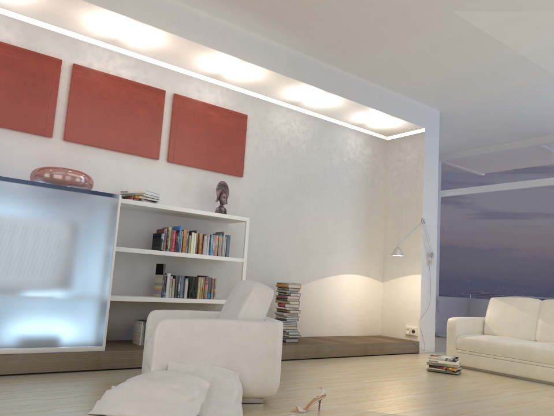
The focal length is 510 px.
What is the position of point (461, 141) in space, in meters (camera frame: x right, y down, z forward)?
(3.36, -1.20, 9.28)

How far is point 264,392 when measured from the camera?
3539 millimetres

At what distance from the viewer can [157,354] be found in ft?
11.0

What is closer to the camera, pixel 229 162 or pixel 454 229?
pixel 229 162

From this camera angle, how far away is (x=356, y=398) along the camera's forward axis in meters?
3.96

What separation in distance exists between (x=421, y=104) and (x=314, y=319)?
3487 millimetres

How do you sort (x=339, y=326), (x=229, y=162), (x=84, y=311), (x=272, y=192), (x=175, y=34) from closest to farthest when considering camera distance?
1. (x=84, y=311)
2. (x=175, y=34)
3. (x=229, y=162)
4. (x=272, y=192)
5. (x=339, y=326)

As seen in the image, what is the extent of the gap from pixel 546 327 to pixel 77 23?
235 inches

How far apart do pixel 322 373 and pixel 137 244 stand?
234cm

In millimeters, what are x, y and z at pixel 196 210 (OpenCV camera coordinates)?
(-848, 21, 5418)

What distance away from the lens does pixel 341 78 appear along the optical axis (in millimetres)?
6534

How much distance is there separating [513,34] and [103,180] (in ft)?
14.9

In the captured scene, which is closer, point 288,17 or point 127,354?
point 127,354

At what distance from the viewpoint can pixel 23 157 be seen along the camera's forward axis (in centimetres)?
486

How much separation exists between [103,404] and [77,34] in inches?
149

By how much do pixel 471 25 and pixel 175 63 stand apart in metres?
3.20

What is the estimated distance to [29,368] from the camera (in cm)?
411

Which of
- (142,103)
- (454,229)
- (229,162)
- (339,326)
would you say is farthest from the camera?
(454,229)

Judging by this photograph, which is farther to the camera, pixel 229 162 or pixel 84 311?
pixel 229 162

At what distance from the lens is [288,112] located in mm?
6888

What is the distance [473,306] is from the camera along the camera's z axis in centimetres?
1053

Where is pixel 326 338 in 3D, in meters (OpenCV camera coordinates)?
(0.65, 1.71, 6.68)

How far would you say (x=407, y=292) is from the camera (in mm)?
7374
